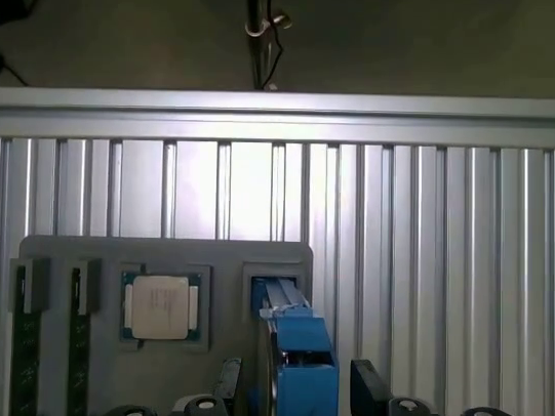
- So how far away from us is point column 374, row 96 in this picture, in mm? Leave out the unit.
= 298
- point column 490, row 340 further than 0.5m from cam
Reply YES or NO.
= NO
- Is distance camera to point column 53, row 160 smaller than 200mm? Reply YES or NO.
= NO
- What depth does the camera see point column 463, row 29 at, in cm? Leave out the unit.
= 117.2
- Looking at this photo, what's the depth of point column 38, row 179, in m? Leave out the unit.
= 0.283
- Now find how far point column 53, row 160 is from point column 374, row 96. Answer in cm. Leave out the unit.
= 23.7
